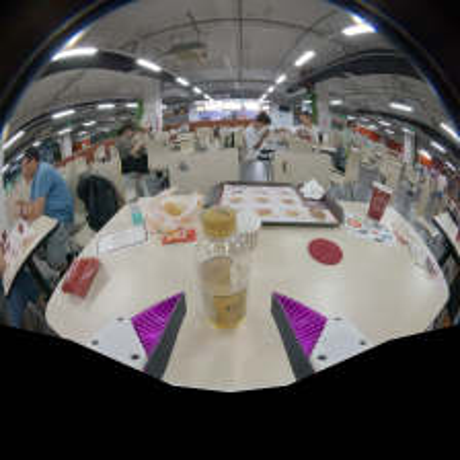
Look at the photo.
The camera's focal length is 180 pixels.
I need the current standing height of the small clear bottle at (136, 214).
7.0 cm.
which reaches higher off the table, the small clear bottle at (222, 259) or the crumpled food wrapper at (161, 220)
The small clear bottle.
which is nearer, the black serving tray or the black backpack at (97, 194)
The black serving tray.
